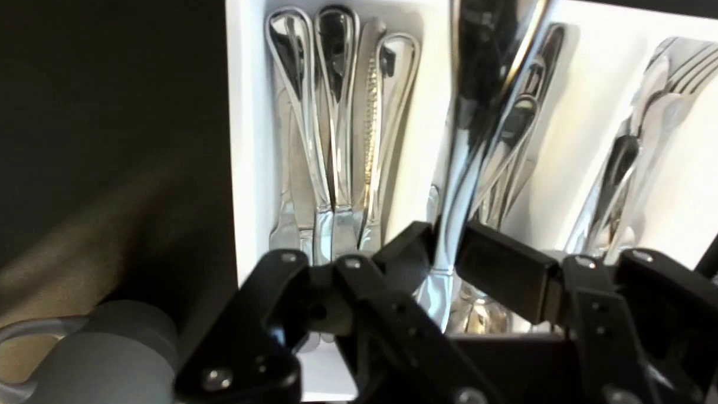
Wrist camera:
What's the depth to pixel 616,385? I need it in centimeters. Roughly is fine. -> 7
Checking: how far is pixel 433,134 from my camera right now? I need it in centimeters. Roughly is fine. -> 22
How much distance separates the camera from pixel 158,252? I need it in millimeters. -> 289
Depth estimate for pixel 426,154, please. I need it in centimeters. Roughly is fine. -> 23
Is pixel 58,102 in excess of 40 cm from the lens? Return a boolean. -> False
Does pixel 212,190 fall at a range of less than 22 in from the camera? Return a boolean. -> True
